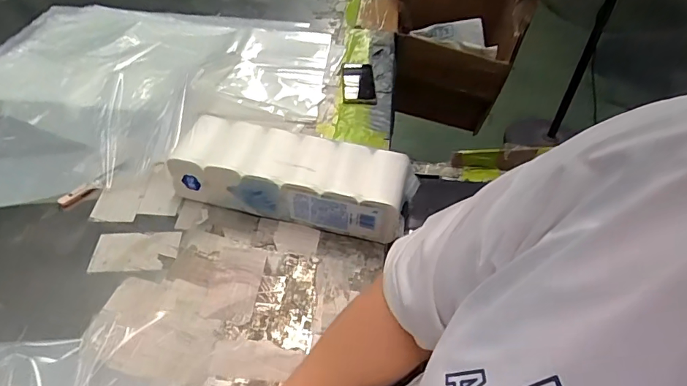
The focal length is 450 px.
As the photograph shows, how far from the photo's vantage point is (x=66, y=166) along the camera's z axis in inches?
32.36

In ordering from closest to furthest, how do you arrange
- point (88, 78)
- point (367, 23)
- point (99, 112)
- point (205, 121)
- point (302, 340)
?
point (302, 340), point (205, 121), point (99, 112), point (88, 78), point (367, 23)

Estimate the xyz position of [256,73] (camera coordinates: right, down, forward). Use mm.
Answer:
(-203, -280, 1060)

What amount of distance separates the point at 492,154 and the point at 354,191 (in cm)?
33.9

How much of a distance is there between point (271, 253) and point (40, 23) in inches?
37.86

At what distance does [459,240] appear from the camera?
34.0cm

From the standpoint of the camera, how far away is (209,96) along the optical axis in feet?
3.025

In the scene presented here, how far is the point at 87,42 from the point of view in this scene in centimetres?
110.0

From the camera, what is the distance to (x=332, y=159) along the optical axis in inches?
29.85

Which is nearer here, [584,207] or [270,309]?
[584,207]

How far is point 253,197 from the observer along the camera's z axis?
0.736 m

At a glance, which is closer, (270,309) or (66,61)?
(270,309)

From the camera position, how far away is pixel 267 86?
3.407ft

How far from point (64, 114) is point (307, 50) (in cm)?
59.6

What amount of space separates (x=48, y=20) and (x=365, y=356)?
49.27 inches

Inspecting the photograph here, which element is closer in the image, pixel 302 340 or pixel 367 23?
pixel 302 340

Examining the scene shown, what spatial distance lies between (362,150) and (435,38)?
0.871 meters

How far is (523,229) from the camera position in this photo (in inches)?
10.68

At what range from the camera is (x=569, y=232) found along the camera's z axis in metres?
0.244

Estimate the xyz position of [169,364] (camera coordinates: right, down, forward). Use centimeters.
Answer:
(-22.4, 22.2, 58.4)

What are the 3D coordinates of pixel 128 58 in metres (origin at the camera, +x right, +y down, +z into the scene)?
(-0.513, -0.321, 1.077)

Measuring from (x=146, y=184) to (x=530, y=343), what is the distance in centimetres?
72.7

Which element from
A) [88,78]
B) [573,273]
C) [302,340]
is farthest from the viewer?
[88,78]
